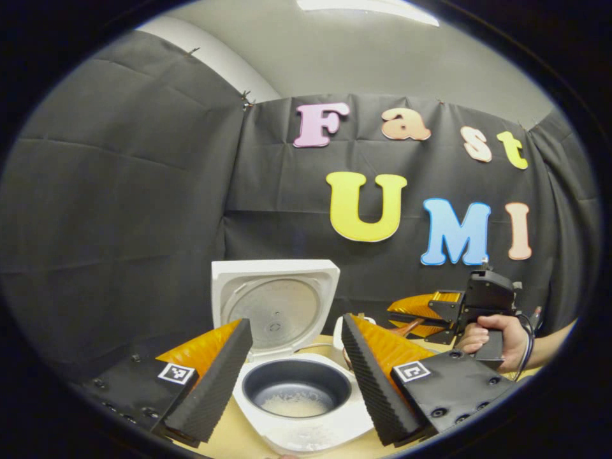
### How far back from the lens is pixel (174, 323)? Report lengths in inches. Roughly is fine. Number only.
25

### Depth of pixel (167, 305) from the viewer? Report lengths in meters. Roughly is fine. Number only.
0.63

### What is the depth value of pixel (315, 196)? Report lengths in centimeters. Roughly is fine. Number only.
90

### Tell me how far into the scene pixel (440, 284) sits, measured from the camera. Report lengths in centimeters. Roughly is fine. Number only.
73

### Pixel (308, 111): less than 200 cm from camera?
yes

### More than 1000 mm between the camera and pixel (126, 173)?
no

